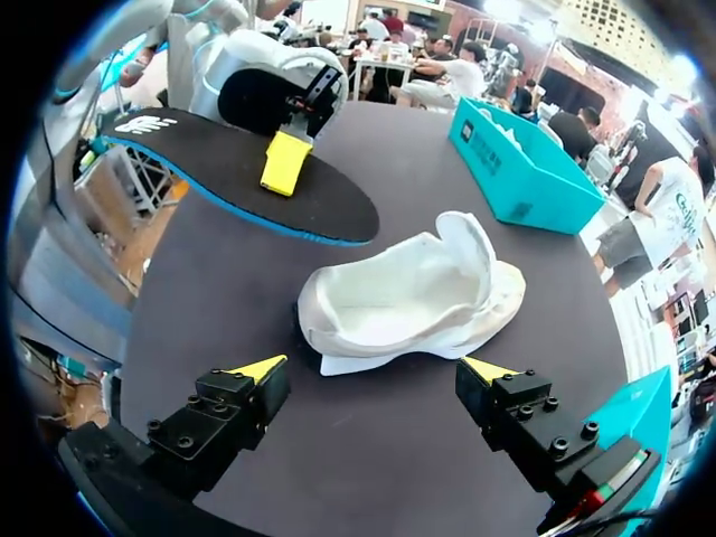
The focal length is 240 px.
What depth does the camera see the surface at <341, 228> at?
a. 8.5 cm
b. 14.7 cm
b.

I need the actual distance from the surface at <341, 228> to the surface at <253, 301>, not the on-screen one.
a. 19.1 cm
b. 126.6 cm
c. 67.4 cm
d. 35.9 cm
a.

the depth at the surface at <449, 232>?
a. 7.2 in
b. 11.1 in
a.

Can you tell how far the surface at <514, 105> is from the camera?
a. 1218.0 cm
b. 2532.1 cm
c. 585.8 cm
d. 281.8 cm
d.

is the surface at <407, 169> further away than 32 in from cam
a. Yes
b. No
b.

